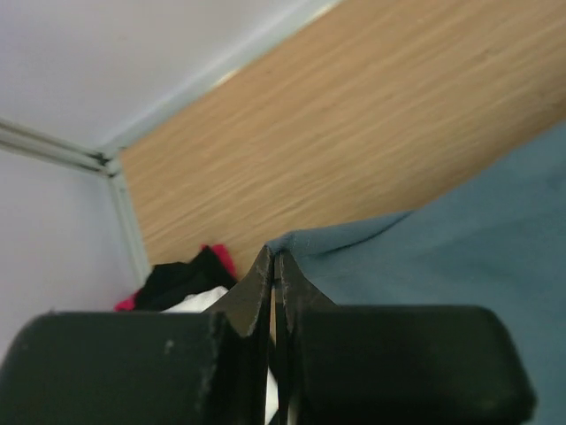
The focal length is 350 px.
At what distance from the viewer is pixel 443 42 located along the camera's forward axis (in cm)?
38.0

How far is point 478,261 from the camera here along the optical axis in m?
0.27

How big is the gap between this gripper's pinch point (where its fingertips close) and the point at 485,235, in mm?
203

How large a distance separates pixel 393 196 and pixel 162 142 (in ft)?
1.10

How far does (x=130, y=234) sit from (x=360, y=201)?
356 millimetres

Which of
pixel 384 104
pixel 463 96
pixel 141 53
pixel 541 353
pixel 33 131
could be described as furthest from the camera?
pixel 33 131

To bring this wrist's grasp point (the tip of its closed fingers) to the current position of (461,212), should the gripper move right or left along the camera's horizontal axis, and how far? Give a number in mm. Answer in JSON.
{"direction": "right", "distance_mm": 146}

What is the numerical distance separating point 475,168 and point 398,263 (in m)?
0.15

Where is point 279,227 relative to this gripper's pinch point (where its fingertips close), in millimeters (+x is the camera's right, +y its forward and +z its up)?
(-3, 273, 2)

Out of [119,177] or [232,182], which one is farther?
[119,177]

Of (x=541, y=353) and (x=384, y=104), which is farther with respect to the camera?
(x=384, y=104)

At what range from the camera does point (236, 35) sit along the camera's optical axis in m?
0.47

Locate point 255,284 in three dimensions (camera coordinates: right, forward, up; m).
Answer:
(-0.008, 0.103, -0.021)

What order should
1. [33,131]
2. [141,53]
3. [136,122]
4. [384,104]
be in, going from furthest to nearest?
[136,122], [33,131], [141,53], [384,104]

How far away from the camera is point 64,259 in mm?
464

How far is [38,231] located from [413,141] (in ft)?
1.57

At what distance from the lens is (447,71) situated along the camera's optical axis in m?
0.37

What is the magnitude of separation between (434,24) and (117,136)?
19.02 inches

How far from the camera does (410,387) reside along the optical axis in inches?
1.18

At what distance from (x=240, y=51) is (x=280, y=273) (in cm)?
45.4

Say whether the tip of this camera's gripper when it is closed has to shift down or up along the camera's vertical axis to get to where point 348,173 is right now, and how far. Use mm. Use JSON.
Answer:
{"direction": "up", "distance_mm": 66}

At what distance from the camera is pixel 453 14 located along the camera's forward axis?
0.38 m

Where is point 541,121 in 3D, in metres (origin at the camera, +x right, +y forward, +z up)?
(0.252, 0.335, 0.090)

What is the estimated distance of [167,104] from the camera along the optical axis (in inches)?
20.96

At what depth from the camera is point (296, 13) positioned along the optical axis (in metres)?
0.46

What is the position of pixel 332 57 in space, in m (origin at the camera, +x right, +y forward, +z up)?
(0.061, 0.427, 0.193)
